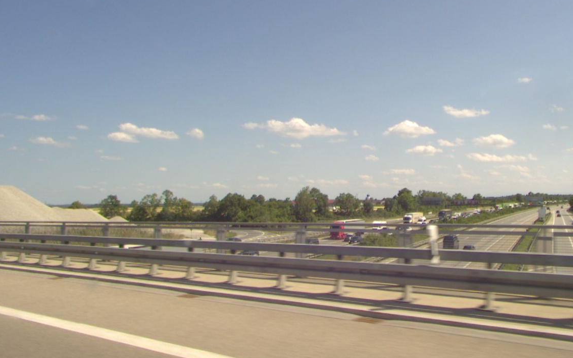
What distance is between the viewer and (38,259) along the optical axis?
16437 millimetres

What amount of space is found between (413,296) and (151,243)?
6.58m

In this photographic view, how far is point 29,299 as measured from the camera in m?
9.50

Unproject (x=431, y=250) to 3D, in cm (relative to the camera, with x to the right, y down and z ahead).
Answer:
(216, 101, 719)

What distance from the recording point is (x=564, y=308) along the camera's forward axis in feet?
22.0

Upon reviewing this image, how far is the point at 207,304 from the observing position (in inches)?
339

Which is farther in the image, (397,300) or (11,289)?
(11,289)

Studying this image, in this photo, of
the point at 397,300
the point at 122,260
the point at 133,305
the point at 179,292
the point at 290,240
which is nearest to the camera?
the point at 397,300

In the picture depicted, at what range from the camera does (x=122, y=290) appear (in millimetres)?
10361

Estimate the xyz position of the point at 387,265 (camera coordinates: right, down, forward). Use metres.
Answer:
(1.90, 1.57, 9.21)

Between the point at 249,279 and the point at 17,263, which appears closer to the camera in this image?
the point at 249,279

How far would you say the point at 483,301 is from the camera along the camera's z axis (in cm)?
741

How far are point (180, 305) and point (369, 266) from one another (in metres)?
3.24

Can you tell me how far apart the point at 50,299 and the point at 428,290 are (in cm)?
680

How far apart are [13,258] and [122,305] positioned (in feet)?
33.0

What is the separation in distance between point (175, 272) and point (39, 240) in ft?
26.6

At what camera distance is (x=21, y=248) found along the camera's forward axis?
1580cm

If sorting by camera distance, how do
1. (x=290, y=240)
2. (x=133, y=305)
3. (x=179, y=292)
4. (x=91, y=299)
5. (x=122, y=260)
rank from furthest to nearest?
(x=122, y=260), (x=290, y=240), (x=179, y=292), (x=91, y=299), (x=133, y=305)

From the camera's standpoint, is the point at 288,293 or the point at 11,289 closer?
the point at 288,293

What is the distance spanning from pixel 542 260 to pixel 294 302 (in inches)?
153

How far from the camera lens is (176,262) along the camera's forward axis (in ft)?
36.4

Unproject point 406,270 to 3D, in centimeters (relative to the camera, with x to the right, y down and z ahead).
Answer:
(185, 134, 748)

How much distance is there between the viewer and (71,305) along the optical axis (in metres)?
8.73
